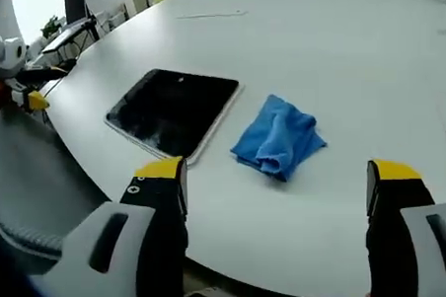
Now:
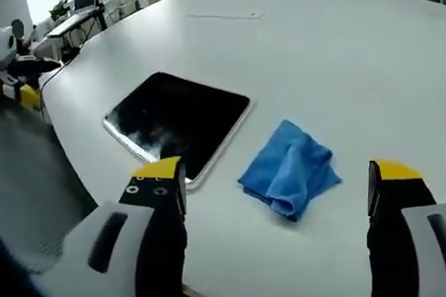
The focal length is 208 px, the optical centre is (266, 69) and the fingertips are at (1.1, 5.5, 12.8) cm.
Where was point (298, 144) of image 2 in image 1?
[282, 114]
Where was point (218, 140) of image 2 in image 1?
[211, 120]
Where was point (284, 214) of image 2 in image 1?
[273, 173]
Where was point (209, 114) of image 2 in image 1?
[202, 100]
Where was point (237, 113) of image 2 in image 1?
[227, 95]
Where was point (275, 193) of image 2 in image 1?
[264, 155]
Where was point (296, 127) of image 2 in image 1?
[280, 99]
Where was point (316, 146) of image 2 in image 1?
[300, 115]
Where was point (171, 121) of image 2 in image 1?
[167, 109]
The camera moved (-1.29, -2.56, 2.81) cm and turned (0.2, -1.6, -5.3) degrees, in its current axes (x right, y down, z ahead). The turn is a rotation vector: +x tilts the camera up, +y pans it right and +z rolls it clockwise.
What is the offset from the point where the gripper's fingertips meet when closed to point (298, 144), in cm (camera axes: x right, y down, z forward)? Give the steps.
Match in image 1: (282, 114)
Lens distortion: too large to triangulate
Depth by eye ≈ 20.0 cm
Right of the camera ≈ 3.2 cm
Down from the camera ≈ 7.6 cm
From the fingertips = (right, down, depth) − fingertips = (3.2, 7.6, 20.0) − (1.1, 5.5, 12.8) = (2.1, 2.1, 7.2) cm
Would closing now pinch that exact spot? no
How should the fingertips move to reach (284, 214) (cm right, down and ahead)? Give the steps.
Match in image 1: (273, 173)
Lens distortion: too large to triangulate
Depth by eye ≈ 14.0 cm
Right of the camera ≈ 1.5 cm
Down from the camera ≈ 11.9 cm
From the fingertips = (right, down, depth) − fingertips = (1.5, 11.9, 14.0) − (1.1, 5.5, 12.8) = (0.4, 6.4, 1.2) cm
Would closing now pinch that exact spot? no
